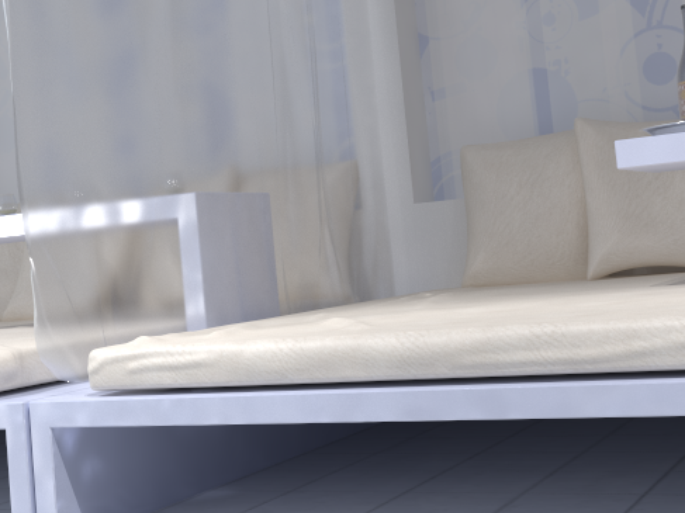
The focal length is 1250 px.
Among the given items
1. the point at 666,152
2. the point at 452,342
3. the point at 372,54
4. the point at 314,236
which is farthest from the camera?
the point at 372,54

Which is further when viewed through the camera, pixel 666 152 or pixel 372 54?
pixel 372 54

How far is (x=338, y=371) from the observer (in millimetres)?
2326

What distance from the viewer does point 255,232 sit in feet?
11.6

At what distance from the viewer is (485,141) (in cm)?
448

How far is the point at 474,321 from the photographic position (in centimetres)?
239

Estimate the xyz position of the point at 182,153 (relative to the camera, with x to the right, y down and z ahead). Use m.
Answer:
(-0.42, -0.27, 3.26)

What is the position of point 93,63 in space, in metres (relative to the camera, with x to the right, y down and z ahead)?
(-0.59, -0.46, 2.91)

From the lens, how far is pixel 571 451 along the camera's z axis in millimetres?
3233

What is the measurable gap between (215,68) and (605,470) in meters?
1.45

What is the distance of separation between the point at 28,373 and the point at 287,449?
35.9 inches

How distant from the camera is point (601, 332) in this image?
2.12 meters

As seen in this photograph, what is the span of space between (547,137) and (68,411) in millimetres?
2129

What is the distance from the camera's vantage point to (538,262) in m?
4.04

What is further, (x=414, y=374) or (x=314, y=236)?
(x=314, y=236)

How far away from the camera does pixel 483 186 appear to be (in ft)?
13.7

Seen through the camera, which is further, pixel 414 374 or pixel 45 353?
pixel 45 353

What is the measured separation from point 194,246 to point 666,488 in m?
1.30

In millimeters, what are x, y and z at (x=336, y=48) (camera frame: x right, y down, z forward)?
(-18, -696, 4137)

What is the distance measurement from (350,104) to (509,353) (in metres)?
2.15

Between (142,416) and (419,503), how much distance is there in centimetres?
65

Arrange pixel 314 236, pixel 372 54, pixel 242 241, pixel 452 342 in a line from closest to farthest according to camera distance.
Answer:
pixel 452 342 → pixel 242 241 → pixel 314 236 → pixel 372 54

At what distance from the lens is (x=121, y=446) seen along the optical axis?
2.81 meters
